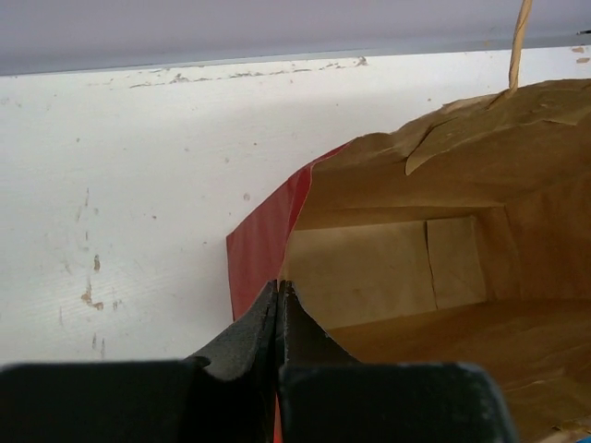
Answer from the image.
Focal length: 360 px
What's the distance to the spot at (70, 123) from the camera position (inches)?
=> I'd estimate 14.2 inches.
Roughly how much farther back than the spot at (50, 257) is the spot at (349, 57) (inches)?
=> Something like 5.0 inches.
Tell me how far into the scene the spot at (328, 145) sits, measured from the camera. In inches, please.
=> 17.0 inches, roughly.
How far from the spot at (510, 137) is the spot at (33, 103) (inches)?
=> Around 16.7 inches, point to point.
So how far away from us is the spot at (33, 103) in this picture (inches)?
=> I'd estimate 14.0 inches.
From the camera, how far is the spot at (504, 216) (inches)?
=> Roughly 15.4 inches from the viewpoint.
The spot at (510, 137) is how far from the camera (inches)?
=> Maybe 8.8 inches.
Can you measure the spot at (70, 123) to the spot at (504, 216) (inches)?
=> I'd say 18.4 inches.
